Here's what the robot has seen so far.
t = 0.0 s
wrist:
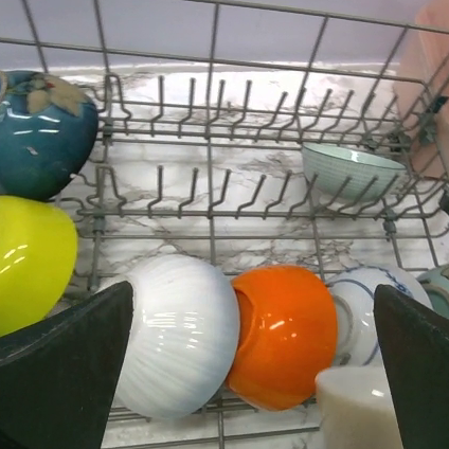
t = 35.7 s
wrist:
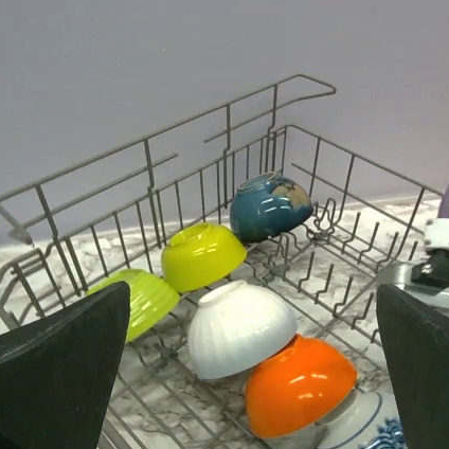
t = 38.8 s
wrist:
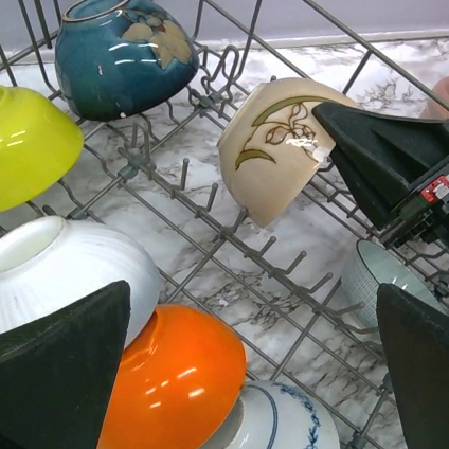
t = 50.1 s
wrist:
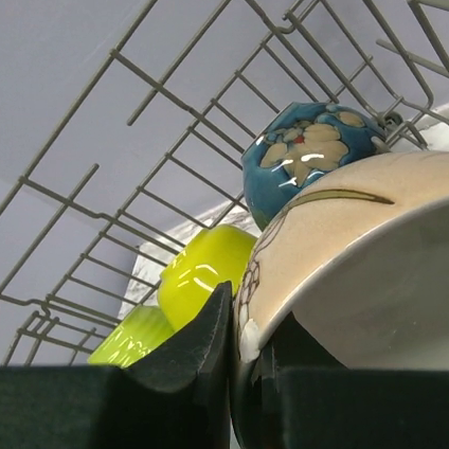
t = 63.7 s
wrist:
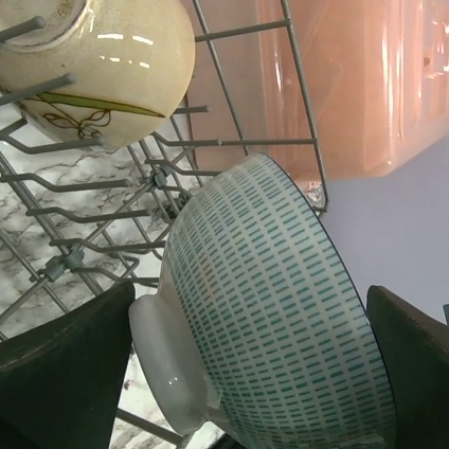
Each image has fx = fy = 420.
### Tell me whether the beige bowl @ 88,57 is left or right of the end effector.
Left

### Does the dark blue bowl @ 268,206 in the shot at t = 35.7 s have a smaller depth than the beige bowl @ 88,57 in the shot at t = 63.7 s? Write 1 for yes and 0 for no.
0

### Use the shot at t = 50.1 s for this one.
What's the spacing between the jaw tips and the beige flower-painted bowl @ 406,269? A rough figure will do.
About 63 mm

